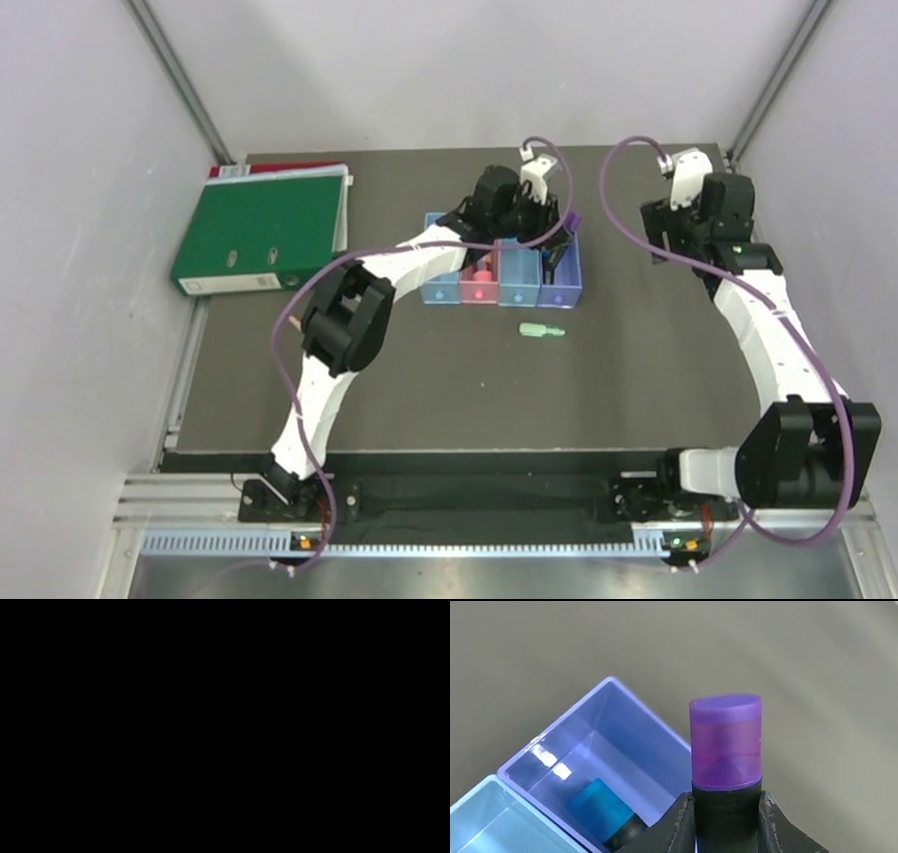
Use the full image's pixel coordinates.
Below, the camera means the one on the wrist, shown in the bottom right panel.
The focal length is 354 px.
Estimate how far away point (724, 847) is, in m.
0.137
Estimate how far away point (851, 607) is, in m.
0.404
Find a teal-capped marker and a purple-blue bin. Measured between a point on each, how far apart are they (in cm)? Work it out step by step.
Teal-capped marker: pixel (597, 802), depth ≈ 21.7 cm
Purple-blue bin: pixel (633, 732), depth ≈ 21.7 cm
Gap across the image ≈ 4.9 cm
Depth gap = 21.7 − 21.7 = 0.0 cm
Distance = √(gap across the image² + depth gap²) = √(4.9² + 0.0²) = 4.9 cm
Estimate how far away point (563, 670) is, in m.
0.248
